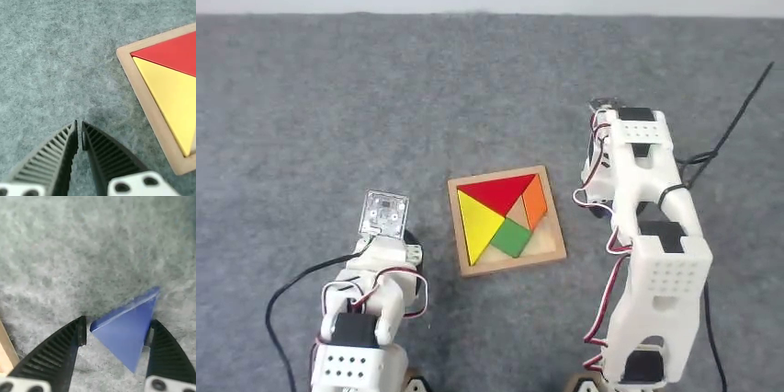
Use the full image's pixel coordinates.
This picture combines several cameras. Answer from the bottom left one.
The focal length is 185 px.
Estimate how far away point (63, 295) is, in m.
0.11
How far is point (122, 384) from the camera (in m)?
0.16
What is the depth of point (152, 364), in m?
0.09
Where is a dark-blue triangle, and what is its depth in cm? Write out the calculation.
Location: (128, 326)
Edge pixels: (102, 316), (147, 330)
Size in pixels = sqrt((147 - 102)^2 + (330 - 316)^2) = 47 px
Physical size ≈ 2.9 cm
Depth = focal length * physical size / size in pixels = 185 * 2.9 / 47 = 11.4 cm
